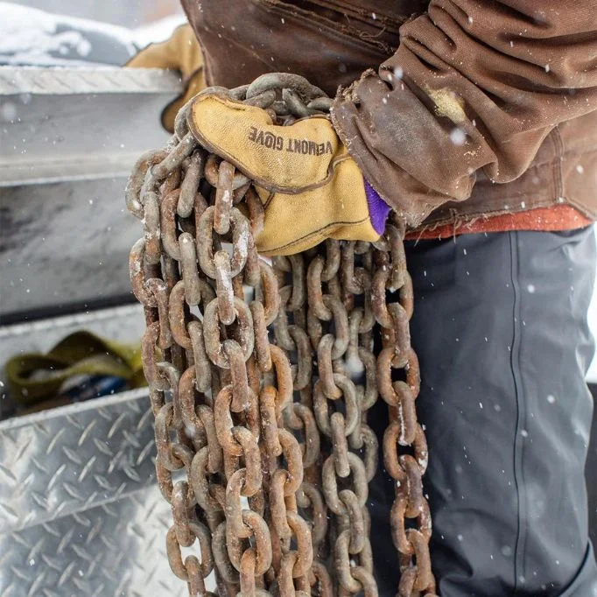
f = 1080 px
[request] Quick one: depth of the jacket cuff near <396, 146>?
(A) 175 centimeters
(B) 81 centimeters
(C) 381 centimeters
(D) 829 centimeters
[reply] B
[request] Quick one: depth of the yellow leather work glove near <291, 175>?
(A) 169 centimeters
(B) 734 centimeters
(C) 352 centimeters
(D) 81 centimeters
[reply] D
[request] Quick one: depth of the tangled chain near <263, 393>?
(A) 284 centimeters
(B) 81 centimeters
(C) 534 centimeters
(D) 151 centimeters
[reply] B
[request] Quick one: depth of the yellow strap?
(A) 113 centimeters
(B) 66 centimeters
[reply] A
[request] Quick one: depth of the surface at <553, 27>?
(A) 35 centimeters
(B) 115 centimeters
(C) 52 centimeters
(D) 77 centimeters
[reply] D
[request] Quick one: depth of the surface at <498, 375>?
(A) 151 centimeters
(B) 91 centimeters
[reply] B
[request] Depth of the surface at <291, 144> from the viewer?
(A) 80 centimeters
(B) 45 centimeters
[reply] A
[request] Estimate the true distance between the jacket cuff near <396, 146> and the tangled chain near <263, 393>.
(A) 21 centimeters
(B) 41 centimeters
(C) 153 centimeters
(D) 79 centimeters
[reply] A
